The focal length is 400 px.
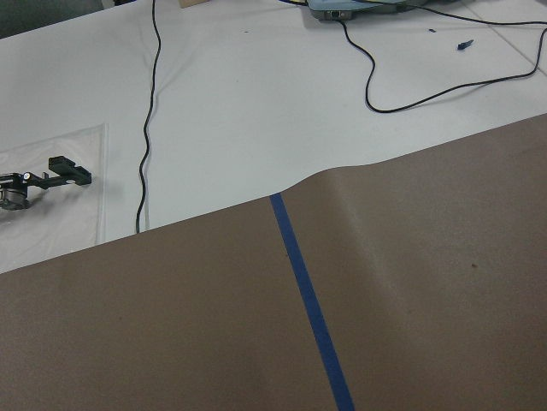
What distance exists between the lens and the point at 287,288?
30.1 cm

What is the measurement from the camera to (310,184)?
0.347m

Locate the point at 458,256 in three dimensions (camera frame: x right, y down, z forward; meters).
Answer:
(0.137, 0.036, 0.295)

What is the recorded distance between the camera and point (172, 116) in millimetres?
607

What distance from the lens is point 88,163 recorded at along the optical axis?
0.570m

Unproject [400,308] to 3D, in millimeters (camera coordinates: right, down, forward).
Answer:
(89, 71, 279)

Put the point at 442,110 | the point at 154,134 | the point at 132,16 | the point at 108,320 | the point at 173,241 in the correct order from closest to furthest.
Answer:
the point at 108,320 < the point at 173,241 < the point at 442,110 < the point at 154,134 < the point at 132,16

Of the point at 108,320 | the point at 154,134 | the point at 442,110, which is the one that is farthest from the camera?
the point at 154,134

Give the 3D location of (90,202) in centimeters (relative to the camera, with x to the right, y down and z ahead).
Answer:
(-24.3, -0.7, 52.5)

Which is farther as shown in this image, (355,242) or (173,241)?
(173,241)

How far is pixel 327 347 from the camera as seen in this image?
0.271 metres

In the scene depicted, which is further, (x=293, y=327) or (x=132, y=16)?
(x=132, y=16)

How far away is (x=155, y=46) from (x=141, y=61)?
45 mm

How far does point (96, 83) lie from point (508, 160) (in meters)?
0.638

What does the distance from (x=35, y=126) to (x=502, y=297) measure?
2.240 ft

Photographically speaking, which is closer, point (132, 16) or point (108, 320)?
point (108, 320)

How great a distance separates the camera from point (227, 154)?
1.781 feet

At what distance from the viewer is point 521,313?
26.5 centimetres

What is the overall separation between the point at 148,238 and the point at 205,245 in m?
0.054

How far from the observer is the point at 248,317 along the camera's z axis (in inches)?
11.49

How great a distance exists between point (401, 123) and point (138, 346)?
418mm

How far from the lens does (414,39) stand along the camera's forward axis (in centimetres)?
63.3

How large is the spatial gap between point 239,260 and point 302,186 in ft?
0.281
